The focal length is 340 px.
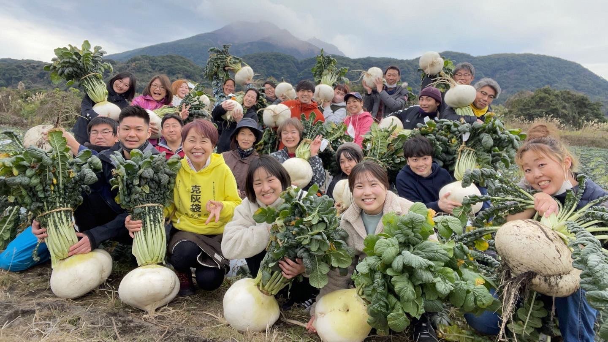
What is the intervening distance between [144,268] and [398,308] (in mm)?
2245

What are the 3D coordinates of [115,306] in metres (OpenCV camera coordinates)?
(-1.70, 1.22, 3.09)

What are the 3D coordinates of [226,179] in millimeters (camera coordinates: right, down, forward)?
(-809, 86, 3596)

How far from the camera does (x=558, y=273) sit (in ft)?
7.18

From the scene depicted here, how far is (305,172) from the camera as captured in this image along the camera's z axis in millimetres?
4555

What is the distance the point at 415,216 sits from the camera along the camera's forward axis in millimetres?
2203

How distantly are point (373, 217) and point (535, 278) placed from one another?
1178mm

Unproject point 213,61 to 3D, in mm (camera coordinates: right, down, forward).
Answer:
(-2168, -2611, 8164)

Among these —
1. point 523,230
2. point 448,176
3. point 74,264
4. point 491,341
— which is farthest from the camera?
point 448,176

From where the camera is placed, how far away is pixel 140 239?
10.5 feet

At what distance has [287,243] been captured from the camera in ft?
8.54

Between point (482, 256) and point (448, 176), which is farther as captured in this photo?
point (448, 176)

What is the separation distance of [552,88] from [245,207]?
293 ft

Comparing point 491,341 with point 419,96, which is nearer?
point 491,341

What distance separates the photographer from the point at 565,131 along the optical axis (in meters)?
20.3

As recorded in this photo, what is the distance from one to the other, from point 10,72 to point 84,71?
131 feet

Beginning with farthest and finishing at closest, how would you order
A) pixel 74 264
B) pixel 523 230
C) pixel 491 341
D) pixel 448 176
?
pixel 448 176 > pixel 74 264 > pixel 491 341 > pixel 523 230

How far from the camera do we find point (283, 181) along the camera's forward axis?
124 inches

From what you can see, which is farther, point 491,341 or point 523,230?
point 491,341

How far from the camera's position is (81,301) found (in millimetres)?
3143

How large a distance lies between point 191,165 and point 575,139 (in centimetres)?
2042

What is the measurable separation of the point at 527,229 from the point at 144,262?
314cm

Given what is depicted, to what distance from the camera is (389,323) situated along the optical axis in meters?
2.11
